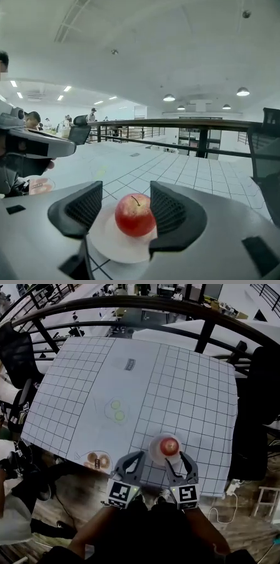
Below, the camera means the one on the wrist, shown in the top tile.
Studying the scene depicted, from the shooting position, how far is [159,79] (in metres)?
4.013

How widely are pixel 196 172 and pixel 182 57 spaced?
3.953 m

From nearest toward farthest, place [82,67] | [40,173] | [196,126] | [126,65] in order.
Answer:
[40,173]
[196,126]
[82,67]
[126,65]

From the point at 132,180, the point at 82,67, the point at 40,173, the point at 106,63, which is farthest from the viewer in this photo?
the point at 106,63

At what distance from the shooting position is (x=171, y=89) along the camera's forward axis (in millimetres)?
4784

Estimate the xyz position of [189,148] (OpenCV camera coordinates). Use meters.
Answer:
(0.420, 0.073, 0.767)

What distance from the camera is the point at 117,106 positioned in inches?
218.50

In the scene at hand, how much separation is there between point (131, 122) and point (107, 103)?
17.989ft

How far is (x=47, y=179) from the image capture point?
24.9cm

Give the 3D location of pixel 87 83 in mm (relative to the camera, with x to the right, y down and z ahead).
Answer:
(-1664, -1841, 2440)

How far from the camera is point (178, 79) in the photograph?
12.784 ft

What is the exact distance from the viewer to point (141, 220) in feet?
0.408

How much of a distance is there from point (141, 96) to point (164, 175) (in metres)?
4.679

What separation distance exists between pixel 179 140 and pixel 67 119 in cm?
783.9

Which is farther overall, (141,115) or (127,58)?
(141,115)

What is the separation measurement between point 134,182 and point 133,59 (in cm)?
396.5

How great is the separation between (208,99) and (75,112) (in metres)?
8.584

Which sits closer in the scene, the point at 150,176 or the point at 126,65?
the point at 150,176

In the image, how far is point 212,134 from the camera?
20.164ft

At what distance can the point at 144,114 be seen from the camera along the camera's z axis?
5.423 metres

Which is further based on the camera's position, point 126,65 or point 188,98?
point 188,98

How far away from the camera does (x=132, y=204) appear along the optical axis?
0.143 meters

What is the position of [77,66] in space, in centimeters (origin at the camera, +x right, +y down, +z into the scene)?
(-179.0, -221.0, 196.5)
